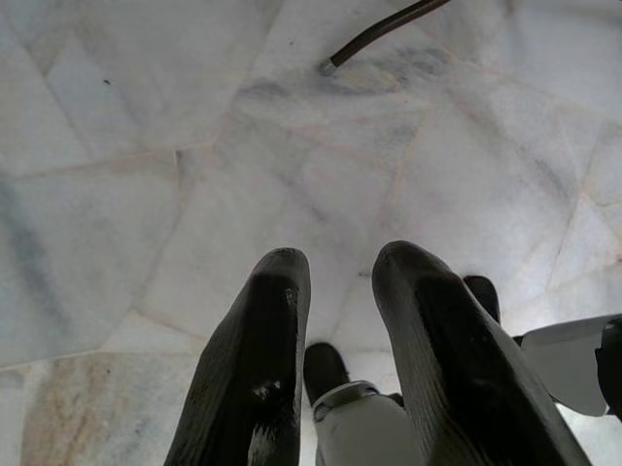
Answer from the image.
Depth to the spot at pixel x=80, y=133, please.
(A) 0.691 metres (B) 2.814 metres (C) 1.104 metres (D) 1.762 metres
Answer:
A
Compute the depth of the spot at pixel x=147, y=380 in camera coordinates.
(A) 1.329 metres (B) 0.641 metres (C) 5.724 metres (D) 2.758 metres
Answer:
B
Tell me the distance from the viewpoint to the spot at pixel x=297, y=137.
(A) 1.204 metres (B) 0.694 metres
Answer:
B
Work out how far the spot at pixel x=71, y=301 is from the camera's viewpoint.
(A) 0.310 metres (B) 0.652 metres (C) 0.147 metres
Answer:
B
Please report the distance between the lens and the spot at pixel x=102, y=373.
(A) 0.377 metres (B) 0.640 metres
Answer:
B
